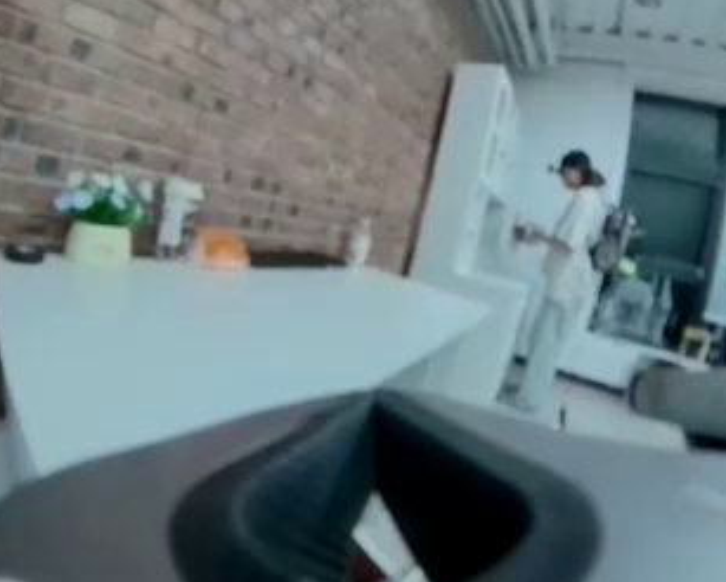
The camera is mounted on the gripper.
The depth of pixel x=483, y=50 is 2.13 m.
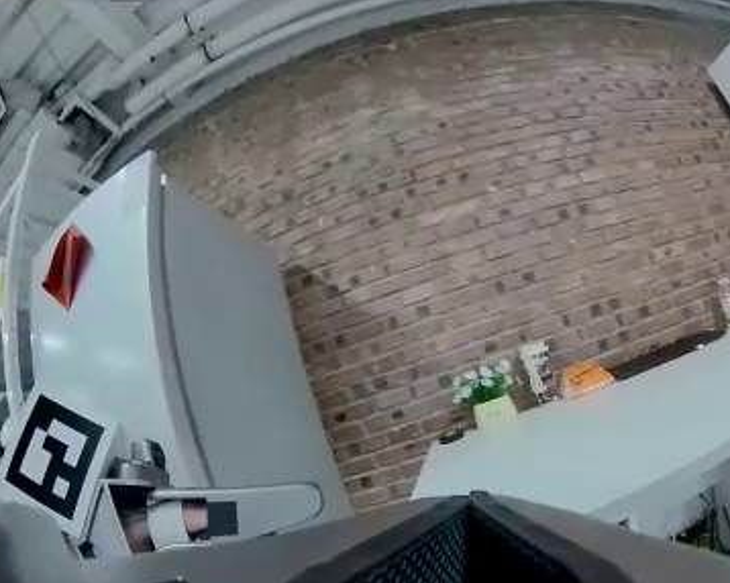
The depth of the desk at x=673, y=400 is 0.37 m.
